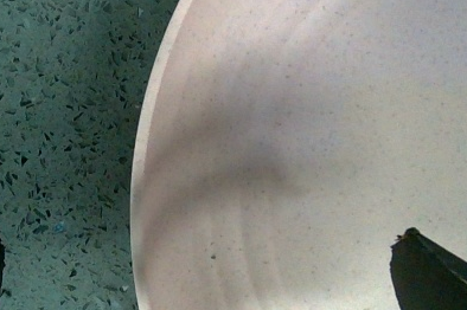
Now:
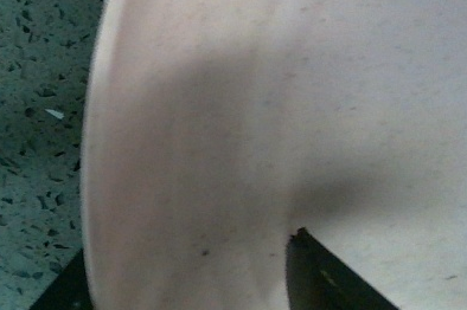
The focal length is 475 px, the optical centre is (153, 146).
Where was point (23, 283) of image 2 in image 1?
[111, 295]
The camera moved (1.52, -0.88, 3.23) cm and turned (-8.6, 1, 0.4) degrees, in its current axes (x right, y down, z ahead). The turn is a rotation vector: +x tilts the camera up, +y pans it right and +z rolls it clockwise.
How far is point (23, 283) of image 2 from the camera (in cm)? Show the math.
Same point in image 1: (111, 295)
Lens distortion: small
With the camera's turn undone = (111, 295) rotated by (8.6, -1, -0.4) degrees = (105, 220)
Parallax in x = 105 − 23 = 82 px
Pixels from centre = 105 − 153 = -48 px
Depth = (focal length × move right − pixels from centre × move ahead) / parallax = (475 × 1.52 − (-48) × 3.23) / 82 = (722 − (-155.04)) / 82 = 877.04 / 82 = 10.7 cm
